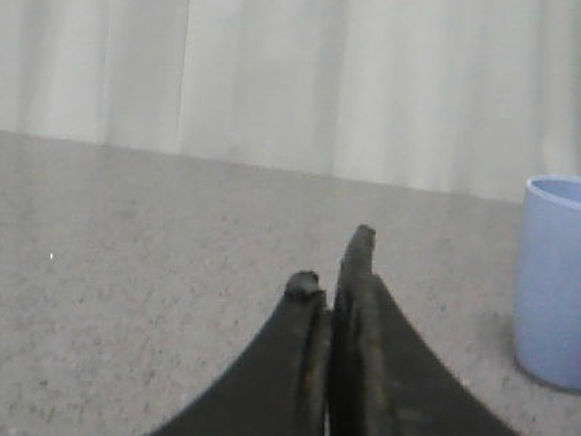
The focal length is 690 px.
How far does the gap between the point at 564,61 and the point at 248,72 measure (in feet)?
1.164

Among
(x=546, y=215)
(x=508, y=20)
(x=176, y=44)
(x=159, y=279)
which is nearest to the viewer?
(x=546, y=215)

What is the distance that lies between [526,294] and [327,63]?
45.0cm

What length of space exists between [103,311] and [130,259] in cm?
8.4

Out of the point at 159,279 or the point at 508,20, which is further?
the point at 508,20

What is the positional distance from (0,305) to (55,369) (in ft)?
0.266

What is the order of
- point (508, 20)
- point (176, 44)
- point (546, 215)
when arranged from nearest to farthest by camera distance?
point (546, 215)
point (508, 20)
point (176, 44)

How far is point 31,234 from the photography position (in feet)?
1.750

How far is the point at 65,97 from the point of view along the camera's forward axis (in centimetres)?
81.6

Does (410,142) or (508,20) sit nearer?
(508,20)

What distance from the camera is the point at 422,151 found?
791mm

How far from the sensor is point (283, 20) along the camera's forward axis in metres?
0.758

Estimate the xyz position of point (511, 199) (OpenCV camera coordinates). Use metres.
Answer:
(0.259, -0.022, 0.795)

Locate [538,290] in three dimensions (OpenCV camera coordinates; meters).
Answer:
(0.137, 0.040, 0.378)

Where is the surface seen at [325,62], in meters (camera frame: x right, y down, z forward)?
(0.039, -0.176, 0.770)

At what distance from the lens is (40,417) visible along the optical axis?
0.320 metres

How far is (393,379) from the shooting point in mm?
84

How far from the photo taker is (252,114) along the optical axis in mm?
795

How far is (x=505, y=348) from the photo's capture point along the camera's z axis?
1.418 feet

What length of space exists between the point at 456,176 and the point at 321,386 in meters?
0.727

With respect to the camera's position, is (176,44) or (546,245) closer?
(546,245)

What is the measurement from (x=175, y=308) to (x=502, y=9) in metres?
0.507

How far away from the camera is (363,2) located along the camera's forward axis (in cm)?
74.5
